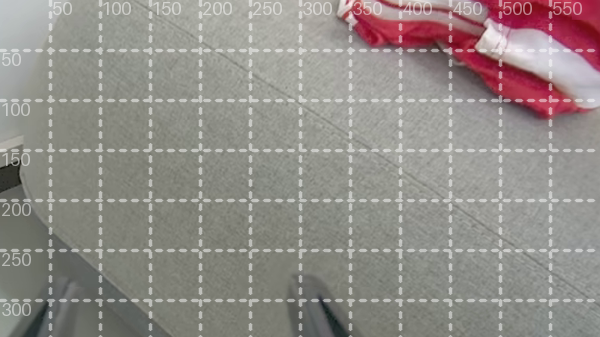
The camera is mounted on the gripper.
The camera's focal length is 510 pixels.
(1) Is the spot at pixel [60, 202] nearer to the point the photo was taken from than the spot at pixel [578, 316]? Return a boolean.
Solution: false
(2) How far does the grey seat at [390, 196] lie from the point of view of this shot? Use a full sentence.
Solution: The grey seat at [390, 196] appears at a camera distance of 32.2 cm.
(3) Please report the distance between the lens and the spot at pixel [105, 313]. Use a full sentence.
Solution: The range from the camera to the spot at pixel [105, 313] is 51.9 cm.
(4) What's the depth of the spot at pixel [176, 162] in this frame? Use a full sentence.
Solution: The spot at pixel [176, 162] lies at roughly 35.3 cm from the camera.
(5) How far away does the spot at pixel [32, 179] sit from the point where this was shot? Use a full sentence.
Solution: The estimated depth of the spot at pixel [32, 179] from the camera is 43.3 cm.
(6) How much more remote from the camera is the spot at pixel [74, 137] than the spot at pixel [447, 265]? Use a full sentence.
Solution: The distance from the camera to the spot at pixel [74, 137] exceeds that to the spot at pixel [447, 265] by 7.5 cm.
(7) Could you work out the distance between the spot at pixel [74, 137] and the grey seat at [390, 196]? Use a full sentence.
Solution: Between the spot at pixel [74, 137] and the grey seat at [390, 196], the distance is 24.0 cm.
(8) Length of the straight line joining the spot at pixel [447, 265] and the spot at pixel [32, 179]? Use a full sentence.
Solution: The segment joining the spot at pixel [447, 265] and the spot at pixel [32, 179] has a length of 34.9 cm.
